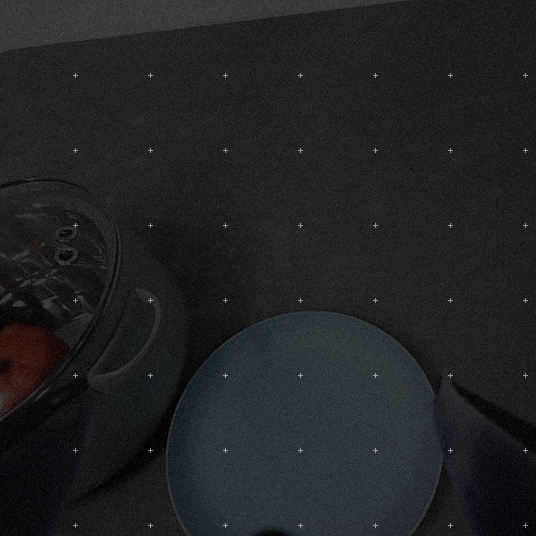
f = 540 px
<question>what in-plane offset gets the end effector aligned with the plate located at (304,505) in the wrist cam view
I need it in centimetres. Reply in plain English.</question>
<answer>Getting the TCP in line with the plate located at (304,505) takes 2.8 centimetres right and 20.6 centimetres down.</answer>
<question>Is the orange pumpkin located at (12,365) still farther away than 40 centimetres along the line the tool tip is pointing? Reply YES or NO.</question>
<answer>NO.</answer>
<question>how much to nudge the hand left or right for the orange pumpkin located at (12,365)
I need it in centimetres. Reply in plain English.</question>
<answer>The lateral offset of the orange pumpkin located at (12,365) from the gripper fingertips is 18.0 centimetres left.</answer>
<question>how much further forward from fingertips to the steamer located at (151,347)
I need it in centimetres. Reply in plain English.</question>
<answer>Moving straight along its axis, the tool tip reaches the level of the steamer located at (151,347) after 19.2 centimetres.</answer>
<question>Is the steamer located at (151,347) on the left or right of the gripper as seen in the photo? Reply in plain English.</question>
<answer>From the hand's current position, the steamer located at (151,347) is to the left.</answer>
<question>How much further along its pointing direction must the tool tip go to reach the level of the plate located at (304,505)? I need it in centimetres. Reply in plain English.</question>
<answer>Along where the gripper points, the separation between its tips and the plate located at (304,505) is 18.1 centimetres.</answer>
